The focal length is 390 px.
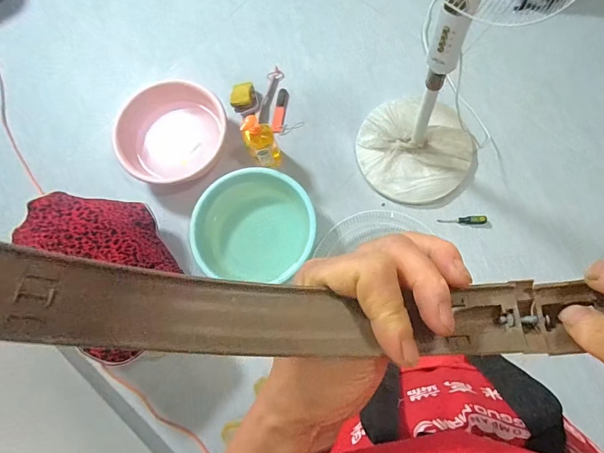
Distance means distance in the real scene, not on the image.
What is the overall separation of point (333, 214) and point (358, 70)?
1.892 ft

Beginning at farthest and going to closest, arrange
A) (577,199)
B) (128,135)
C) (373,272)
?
(128,135) → (577,199) → (373,272)

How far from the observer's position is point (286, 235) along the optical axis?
1350 millimetres

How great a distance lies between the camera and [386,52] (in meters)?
1.501

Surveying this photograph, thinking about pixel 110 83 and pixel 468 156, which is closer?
pixel 468 156

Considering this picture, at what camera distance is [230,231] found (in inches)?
52.02

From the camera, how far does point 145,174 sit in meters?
1.360

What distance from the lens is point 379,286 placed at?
15.9cm

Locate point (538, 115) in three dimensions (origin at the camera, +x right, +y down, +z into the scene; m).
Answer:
(0.886, -0.415, 1.383)

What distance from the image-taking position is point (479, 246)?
127.6cm

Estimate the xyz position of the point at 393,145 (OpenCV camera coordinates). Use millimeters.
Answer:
(320, -281, 1327)

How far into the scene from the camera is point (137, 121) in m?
1.538

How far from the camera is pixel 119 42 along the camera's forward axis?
5.423 feet

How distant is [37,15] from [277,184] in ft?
4.209

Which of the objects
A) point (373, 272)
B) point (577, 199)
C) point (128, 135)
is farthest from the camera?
point (128, 135)

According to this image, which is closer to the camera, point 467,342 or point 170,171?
point 467,342

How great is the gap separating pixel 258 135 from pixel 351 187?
39.4 centimetres

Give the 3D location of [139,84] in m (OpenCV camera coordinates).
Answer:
(-0.624, -0.550, 1.589)

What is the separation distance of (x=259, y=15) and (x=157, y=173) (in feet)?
2.481

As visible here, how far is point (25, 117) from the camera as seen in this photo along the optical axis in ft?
5.124

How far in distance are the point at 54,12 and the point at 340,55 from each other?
46.59 inches

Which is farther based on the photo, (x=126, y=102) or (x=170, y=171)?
(x=126, y=102)

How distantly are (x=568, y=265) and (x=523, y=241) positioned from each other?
0.541 feet
